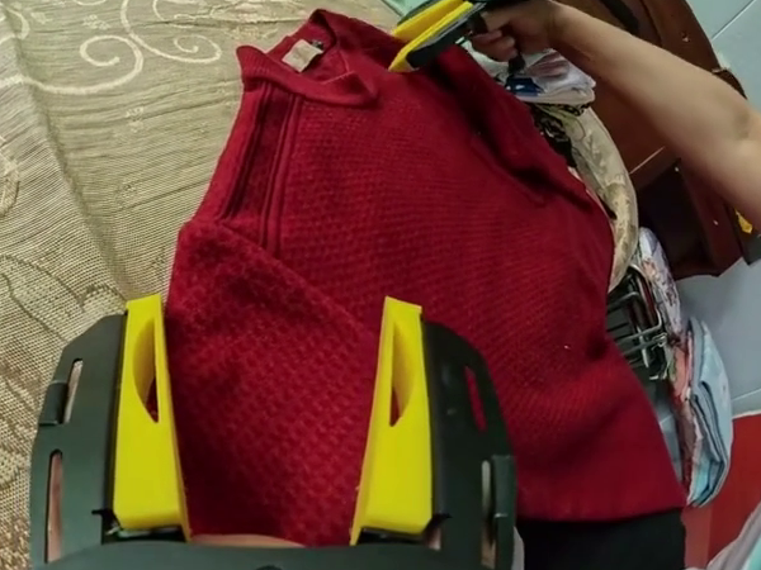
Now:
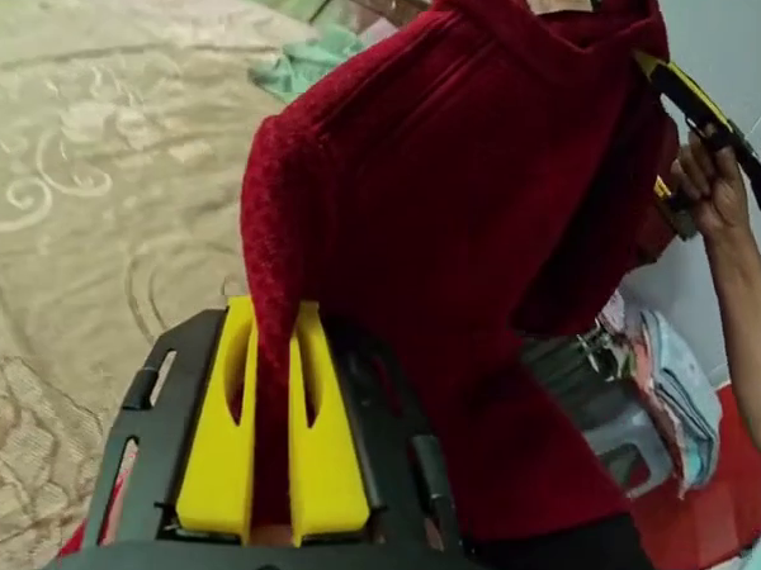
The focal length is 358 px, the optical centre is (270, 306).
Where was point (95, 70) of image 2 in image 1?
out of view
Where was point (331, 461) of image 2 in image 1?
moved
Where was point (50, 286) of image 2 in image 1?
[150, 175]
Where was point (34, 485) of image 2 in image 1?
hidden
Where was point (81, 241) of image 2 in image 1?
[192, 119]
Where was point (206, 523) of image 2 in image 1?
moved
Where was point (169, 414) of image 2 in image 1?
moved
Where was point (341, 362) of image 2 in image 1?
moved
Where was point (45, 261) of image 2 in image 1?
[140, 139]
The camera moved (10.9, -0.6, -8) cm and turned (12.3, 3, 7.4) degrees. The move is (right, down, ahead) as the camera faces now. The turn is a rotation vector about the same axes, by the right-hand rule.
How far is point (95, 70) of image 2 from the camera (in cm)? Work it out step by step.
In image 1: out of view, so can't triangulate
Depth ~ 54.2 cm
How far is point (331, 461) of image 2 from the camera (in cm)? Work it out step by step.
In image 1: it moved, so can't triangulate
Depth ~ 7.2 cm
